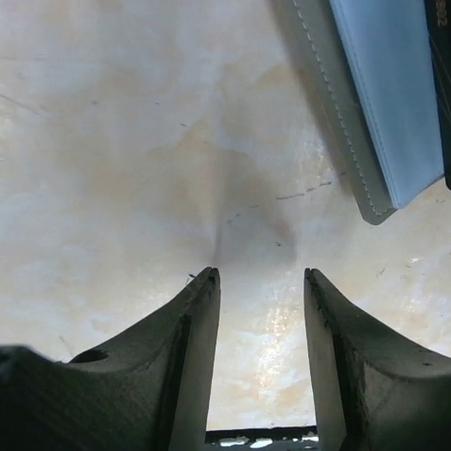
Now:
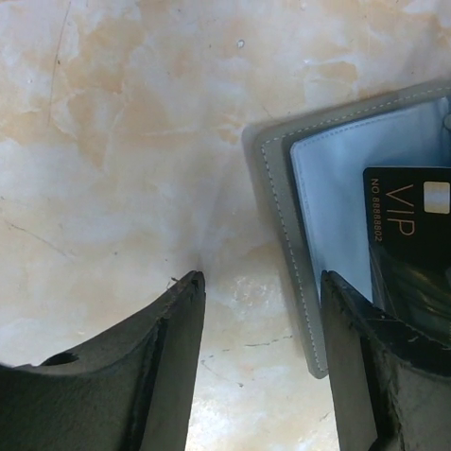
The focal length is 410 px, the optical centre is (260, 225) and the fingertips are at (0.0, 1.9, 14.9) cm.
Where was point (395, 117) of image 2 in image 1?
out of view
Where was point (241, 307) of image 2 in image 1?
[262, 153]
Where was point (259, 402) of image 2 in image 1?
[302, 261]
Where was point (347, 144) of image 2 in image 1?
out of view
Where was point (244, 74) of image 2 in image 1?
out of view
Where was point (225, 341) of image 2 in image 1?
[251, 196]
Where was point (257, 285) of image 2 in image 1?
[277, 121]
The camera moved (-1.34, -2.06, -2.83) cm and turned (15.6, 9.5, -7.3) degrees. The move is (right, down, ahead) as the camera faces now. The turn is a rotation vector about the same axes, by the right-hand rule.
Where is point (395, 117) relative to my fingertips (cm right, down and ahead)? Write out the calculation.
Match in image 1: out of view, so can't triangulate
Depth ≈ 14.8 cm
Right of the camera = (x - centre x) × depth / focal length = (395 - 260) × 14.8 / 410 = 4.9 cm
Down from the camera = (y - centre y) × depth / focal length = (117 - 225) × 14.8 / 410 = -3.9 cm
From the fingertips = (right, down, depth) - fingertips = (4.9, -3.9, 14.8) - (0.0, 1.9, 14.9) = (4.9, -5.8, -0.1) cm
Would closing now pinch that exact spot? no
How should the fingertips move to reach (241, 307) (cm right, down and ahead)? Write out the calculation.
Match in image 1: (262, 153)
Lens distortion: small
Corrected for the turn = (262, 153) rotated by (-15.6, -9.5, 7.3) degrees = (196, 262)
Parallax in x = 196 - 241 = -45 px
Pixels from centre = 196 - 260 = -64 px
Depth = (focal length × move right - pixels from centre × move ahead) / parallax = (410 × (-1.34) - (-64) × (-2.83)) / (-45) = (-549.4 - 181.12) / (-45) = -730.52 / (-45) = 16.2 cm
Right of the camera = (x - centre x) × depth / focal length = (241 - 260) × 16.2 / 410 = -0.8 cm
Down from the camera = (y - centre y) × depth / focal length = (307 - 225) × 16.2 / 410 = 3.2 cm
From the fingertips = (right, down, depth) - fingertips = (-0.8, 3.2, 16.2) - (0.0, 1.9, 14.9) = (-0.8, 1.3, 1.3) cm
Would closing now pinch that exact spot? no
